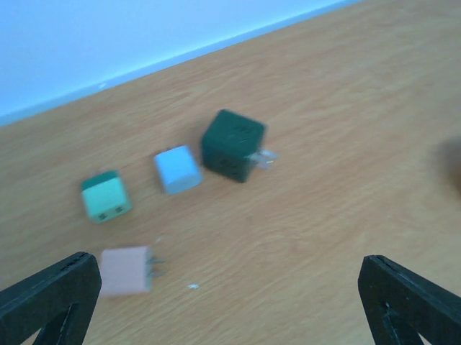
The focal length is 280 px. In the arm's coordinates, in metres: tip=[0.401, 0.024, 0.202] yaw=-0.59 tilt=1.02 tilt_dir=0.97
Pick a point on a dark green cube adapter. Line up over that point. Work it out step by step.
Dark green cube adapter: at (233, 140)
Where the gripper would land: (227, 319)
Gap right in the picture ≈ 0.003 m
Gap up in the picture ≈ 0.162 m
Picture right, in the arm's axes = (cos(yaw), sin(yaw)) = (cos(-0.59), sin(-0.59)) = (0.831, -0.556)
Picture up, in the arm's axes = (-sin(yaw), cos(yaw)) = (0.556, 0.831)
Move = gap right * picture right + gap up * picture up = 0.003 * (0.831, -0.556) + 0.162 * (0.556, 0.831) = (0.093, 0.133) m
Goal = tip + move = (0.401, 0.024) + (0.093, 0.133) = (0.494, 0.157) m
Length of the move = sqrt(0.093^2 + 0.133^2) = 0.162 m
Lined up before moving (within 0.02 m)? 0.162 >= 0.02, so no
